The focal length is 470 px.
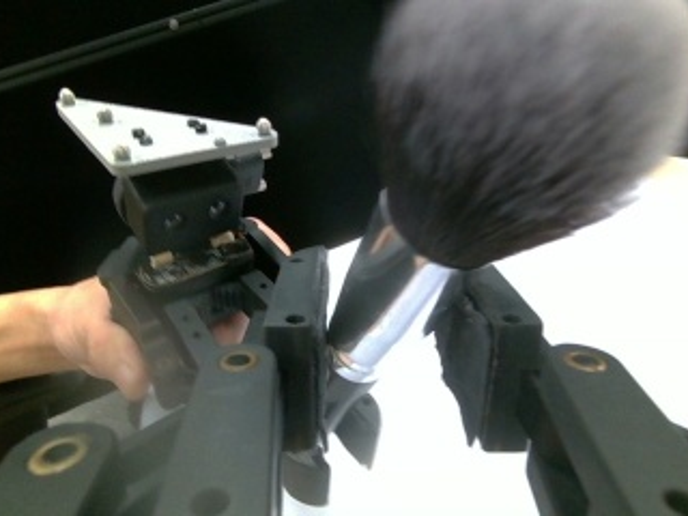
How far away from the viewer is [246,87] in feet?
2.75

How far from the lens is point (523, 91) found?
0.05m

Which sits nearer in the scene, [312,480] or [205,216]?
[312,480]

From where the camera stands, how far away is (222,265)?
0.20 m

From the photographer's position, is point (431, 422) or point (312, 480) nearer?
point (312, 480)

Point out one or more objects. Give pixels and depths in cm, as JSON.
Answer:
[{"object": "silver ferrule", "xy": [381, 308], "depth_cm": 8.5}]

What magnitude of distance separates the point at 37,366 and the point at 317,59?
2.367 ft

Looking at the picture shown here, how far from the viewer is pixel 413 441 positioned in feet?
0.85

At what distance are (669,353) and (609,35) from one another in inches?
10.65

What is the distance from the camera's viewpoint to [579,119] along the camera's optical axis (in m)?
0.05

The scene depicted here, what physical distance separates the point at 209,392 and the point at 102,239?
2.948ft

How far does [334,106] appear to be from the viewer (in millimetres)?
881

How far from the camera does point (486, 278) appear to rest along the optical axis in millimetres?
88

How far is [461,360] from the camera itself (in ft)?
0.28

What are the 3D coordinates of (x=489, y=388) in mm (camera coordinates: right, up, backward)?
(23, -21, -76)

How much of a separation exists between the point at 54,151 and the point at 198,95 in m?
0.26

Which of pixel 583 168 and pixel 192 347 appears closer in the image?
pixel 583 168

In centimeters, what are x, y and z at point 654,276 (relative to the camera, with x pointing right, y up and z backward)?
(21.3, -1.3, -32.0)
